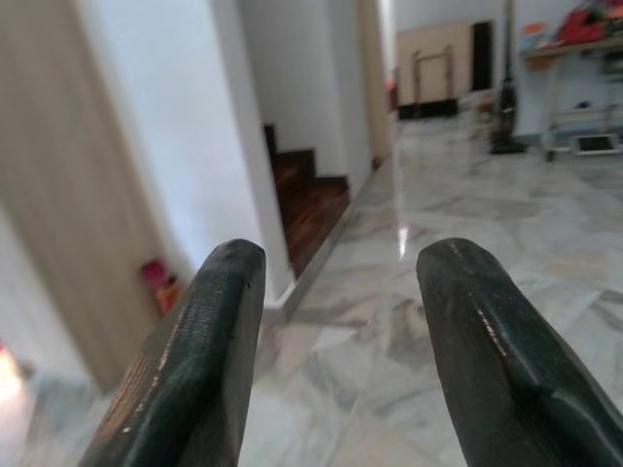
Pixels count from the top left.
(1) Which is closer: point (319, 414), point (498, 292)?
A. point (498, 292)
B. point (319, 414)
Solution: A.
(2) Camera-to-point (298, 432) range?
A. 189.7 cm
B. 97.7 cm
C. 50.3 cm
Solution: B.
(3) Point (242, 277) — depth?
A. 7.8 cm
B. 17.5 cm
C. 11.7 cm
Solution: A.
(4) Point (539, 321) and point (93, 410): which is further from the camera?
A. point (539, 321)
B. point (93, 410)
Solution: B.
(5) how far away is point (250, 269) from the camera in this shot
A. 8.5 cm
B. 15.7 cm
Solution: A.
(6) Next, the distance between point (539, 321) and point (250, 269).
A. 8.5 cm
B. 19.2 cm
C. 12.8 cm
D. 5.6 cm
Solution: D.
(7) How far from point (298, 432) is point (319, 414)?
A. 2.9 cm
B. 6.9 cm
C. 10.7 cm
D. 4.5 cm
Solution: B.
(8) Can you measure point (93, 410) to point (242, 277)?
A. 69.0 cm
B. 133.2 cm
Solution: B.
